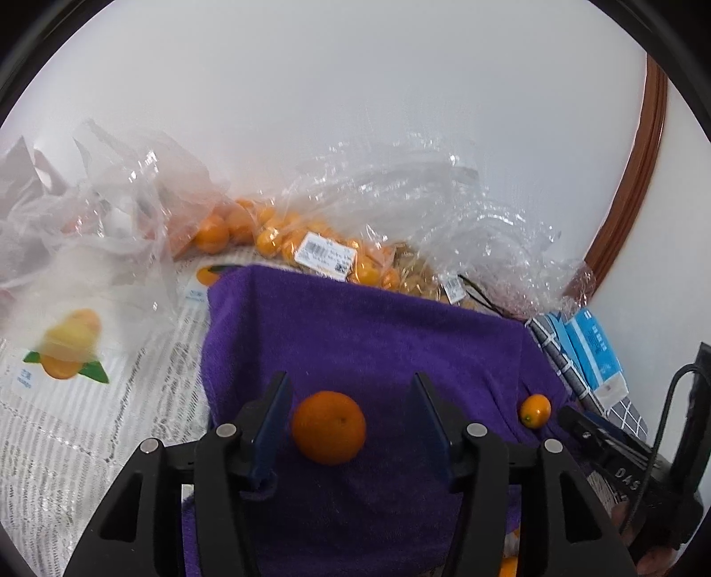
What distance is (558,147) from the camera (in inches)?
12.59

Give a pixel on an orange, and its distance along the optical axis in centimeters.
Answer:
[329,427], 12.7 centimeters

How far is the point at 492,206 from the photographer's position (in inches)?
14.47

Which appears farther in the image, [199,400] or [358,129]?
[358,129]

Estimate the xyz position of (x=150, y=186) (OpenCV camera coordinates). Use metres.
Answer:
(-0.115, -0.070, 0.114)

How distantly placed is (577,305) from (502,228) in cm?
23.2

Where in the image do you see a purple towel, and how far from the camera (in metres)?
(378,337), 0.236 metres

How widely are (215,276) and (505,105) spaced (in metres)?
0.454

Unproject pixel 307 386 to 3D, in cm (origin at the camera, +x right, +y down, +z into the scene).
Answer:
(-2.9, 5.3, 17.7)

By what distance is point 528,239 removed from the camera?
33.3 centimetres

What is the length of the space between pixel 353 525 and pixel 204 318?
17.8 cm

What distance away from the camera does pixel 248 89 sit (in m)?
0.232

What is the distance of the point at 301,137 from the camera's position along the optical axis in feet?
0.939

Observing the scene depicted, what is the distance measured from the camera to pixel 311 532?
0.104m

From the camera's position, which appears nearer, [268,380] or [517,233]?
[268,380]

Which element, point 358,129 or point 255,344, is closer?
point 255,344

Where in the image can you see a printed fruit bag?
(67, 346)

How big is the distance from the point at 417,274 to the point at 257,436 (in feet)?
0.902

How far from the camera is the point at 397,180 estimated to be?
32.4 centimetres

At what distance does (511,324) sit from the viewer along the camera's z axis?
292mm
